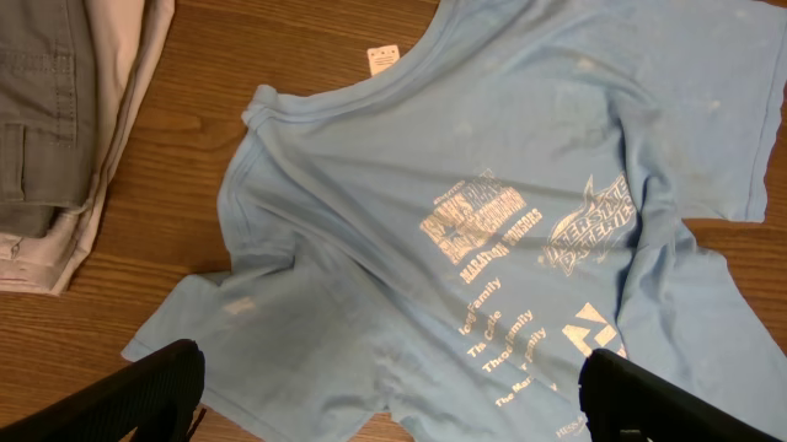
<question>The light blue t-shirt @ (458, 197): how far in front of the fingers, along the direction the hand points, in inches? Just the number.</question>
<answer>9.8</answer>
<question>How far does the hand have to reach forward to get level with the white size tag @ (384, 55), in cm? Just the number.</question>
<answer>29.1</answer>
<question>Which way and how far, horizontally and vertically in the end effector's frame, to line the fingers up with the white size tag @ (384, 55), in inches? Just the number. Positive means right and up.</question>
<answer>-0.4, 2.0</answer>
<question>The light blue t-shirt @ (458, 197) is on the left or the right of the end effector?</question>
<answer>right</answer>
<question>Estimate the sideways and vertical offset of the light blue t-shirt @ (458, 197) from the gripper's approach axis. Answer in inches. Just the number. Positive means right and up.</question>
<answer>2.1, -2.4</answer>
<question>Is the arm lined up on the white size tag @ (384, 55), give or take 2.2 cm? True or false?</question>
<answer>False</answer>
